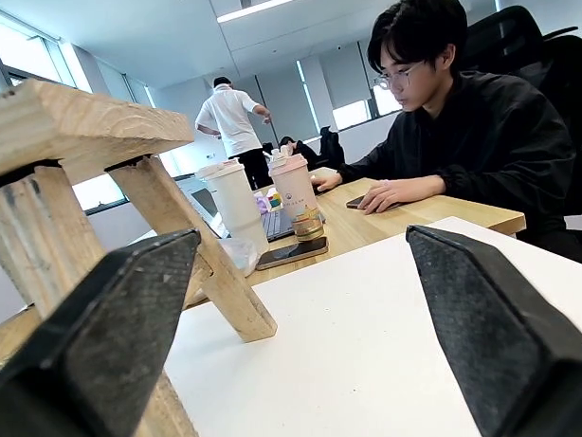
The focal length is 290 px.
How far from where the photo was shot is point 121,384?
0.061m

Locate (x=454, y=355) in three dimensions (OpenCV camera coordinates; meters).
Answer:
(0.043, 0.036, 0.073)

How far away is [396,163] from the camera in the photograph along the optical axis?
91.3 cm

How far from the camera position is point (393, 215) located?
615 millimetres

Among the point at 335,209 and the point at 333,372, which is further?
the point at 335,209

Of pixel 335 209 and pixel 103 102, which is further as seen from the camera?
pixel 335 209

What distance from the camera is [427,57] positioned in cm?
67.2

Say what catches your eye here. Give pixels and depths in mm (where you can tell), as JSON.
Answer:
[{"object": "seated person", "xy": [463, 131]}, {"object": "leg", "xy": [58, 171], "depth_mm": 128}]

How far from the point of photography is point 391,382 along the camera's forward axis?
0.206 m

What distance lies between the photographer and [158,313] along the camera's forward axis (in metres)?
0.074

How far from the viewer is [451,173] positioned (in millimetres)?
640

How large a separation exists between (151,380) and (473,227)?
0.439 m

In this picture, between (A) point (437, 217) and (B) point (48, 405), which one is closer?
(B) point (48, 405)

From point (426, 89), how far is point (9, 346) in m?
0.962

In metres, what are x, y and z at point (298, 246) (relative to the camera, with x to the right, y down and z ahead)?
(0.015, 0.059, 0.592)

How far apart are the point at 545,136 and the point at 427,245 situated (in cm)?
69.6

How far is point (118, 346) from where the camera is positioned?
6.0 centimetres

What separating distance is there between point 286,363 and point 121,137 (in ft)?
0.732
